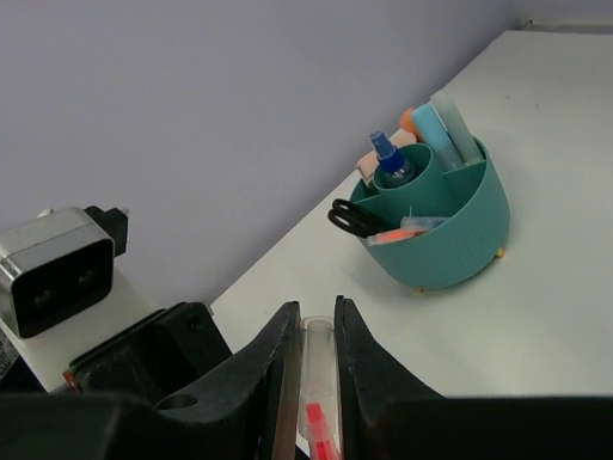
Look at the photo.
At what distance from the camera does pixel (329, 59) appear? 0.655 metres
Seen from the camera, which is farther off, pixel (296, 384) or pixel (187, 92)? Pixel (187, 92)
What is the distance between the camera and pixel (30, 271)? 0.175 metres
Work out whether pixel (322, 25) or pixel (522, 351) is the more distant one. Pixel (322, 25)
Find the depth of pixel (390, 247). 0.414 metres
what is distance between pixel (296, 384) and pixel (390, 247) 0.303 metres
